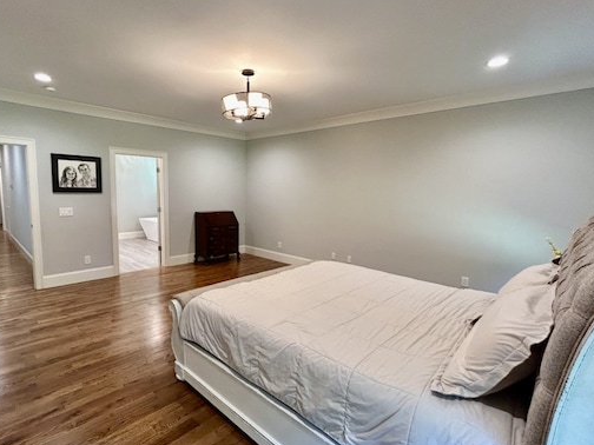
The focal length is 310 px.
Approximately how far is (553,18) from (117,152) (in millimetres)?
5097

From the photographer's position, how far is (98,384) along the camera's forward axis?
6.96ft

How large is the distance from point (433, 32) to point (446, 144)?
2037mm

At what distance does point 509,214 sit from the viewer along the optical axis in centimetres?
379

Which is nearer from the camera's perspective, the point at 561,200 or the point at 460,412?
the point at 460,412

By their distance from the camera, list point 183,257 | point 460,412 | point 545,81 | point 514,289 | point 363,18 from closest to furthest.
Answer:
1. point 460,412
2. point 514,289
3. point 363,18
4. point 545,81
5. point 183,257

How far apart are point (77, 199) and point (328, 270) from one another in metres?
3.84

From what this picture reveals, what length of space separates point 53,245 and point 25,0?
3349mm

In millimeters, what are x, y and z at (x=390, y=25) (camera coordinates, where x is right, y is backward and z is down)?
(637, -2243, -1383)

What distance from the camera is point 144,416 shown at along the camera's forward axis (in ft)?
6.13

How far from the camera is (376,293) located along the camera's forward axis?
7.79ft

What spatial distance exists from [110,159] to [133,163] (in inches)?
157

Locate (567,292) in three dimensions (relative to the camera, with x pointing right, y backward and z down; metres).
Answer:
(0.93, -1.18, 0.25)

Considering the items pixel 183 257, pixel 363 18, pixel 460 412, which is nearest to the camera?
pixel 460 412

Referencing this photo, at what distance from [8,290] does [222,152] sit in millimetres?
4061

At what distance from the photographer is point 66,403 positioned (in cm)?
191

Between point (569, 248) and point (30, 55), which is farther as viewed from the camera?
point (30, 55)

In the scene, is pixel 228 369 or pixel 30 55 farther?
pixel 30 55

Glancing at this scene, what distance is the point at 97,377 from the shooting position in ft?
7.20

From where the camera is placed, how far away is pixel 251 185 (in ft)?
21.3

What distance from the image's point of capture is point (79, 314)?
321 cm

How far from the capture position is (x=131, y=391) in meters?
2.08

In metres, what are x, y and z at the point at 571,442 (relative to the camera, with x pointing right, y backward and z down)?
(0.72, -0.90, 0.59)
